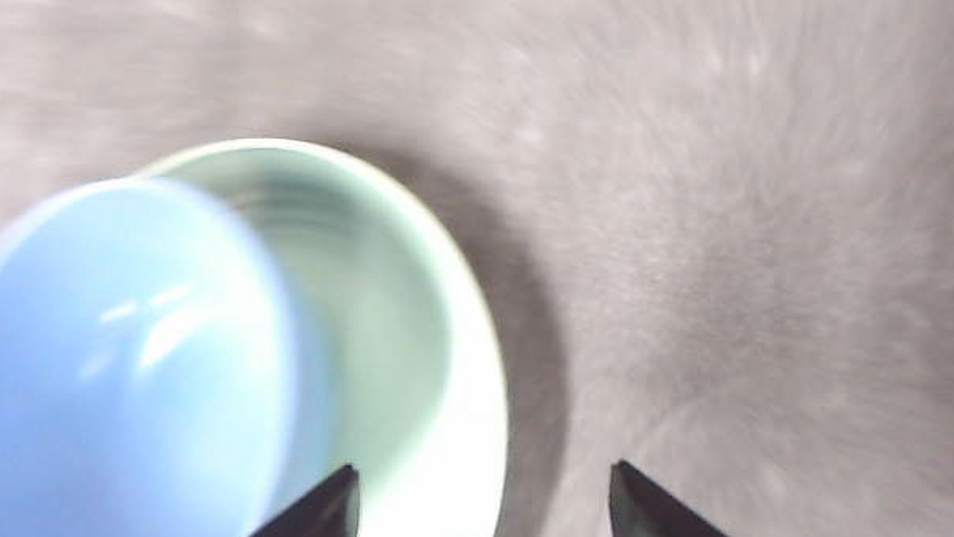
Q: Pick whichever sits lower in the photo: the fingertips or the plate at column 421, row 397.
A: In the photo, the fingertips appear lower than the plate at column 421, row 397.
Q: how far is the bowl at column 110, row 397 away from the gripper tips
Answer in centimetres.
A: Distance is 18.6 cm.
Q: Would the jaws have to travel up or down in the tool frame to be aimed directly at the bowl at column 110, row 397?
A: Move down.
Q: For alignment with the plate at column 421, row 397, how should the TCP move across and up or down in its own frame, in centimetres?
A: It's 2.0 cm left and 3.6 cm down.
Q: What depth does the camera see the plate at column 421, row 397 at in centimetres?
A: That's 23.1 cm.
